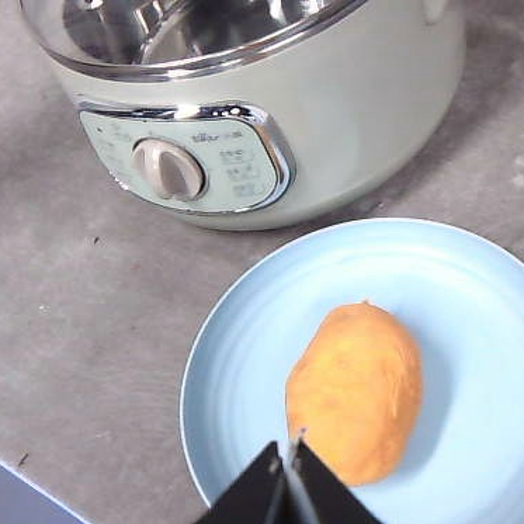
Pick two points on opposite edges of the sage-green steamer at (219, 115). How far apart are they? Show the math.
True span ≈ 20.8 cm
Opposite edges: (79, 115), (441, 115)
Span in pixels = 441 - 79 = 362 px
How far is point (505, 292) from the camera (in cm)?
33.7
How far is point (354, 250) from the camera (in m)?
0.374
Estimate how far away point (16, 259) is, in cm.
46.6
